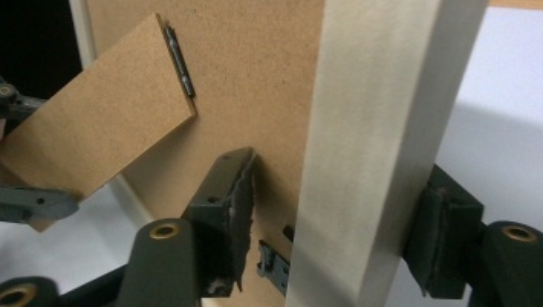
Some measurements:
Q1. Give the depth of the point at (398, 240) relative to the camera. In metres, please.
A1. The range from the camera to the point at (398, 240) is 0.076 m.

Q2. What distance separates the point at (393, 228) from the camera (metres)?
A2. From the lens, the point at (393, 228) is about 0.071 m away.

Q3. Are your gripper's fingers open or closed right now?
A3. Open, with the fingers apart.

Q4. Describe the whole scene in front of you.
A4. Your dark gripper fingers are on either side of a pale bar that runs along the edge of a brown board, like the back of a picture frame. On the left, a smaller brown panel with a dark metal piece at its end sits between another set of dark gripper-like parts. A white surface shows at the right and lower left, and the top left corner is black.

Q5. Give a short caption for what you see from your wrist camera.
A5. Dark gripper fingers sit on either side of the pale edge of a frame-like object with a brown board back.

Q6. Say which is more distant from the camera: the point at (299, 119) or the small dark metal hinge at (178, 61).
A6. Of the point at (299, 119) and the small dark metal hinge at (178, 61), the one with the larger depth is the small dark metal hinge at (178, 61).

